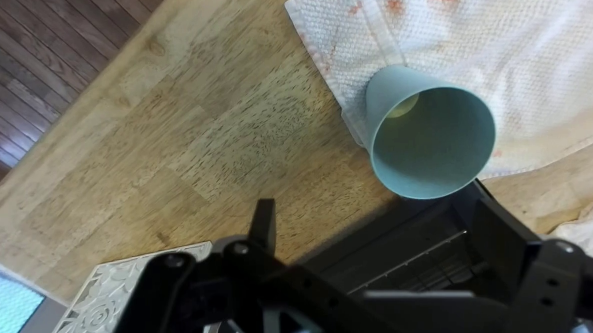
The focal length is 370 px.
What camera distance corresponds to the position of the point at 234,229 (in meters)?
0.46

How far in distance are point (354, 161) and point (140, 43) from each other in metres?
0.25

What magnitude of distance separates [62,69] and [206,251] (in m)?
1.19

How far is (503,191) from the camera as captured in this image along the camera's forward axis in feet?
1.40

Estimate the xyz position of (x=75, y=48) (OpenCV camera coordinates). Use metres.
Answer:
(-0.747, -0.401, 1.268)

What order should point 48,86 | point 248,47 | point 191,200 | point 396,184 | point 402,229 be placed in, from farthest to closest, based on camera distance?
point 48,86 → point 191,200 → point 402,229 → point 248,47 → point 396,184

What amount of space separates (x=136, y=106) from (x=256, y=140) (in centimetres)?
12.8

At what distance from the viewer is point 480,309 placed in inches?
3.53

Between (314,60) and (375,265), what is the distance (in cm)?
22.1

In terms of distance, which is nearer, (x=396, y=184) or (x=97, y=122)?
(x=396, y=184)

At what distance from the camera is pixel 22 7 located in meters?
1.21

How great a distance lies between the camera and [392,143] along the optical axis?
0.35 m

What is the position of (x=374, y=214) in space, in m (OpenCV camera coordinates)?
(0.096, 0.059, 0.450)

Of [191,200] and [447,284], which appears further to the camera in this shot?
[191,200]

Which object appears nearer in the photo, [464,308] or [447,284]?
[464,308]

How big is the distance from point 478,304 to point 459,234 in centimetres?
29.0

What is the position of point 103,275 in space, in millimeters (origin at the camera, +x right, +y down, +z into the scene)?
(-242, 137, 468)

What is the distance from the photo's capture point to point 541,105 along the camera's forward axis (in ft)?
1.21

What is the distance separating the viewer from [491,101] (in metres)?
0.37

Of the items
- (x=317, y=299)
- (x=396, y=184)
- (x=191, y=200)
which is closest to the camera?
(x=317, y=299)

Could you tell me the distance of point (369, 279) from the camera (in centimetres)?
38.6

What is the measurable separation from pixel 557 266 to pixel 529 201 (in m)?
0.39

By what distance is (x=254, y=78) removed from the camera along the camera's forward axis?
1.210 feet
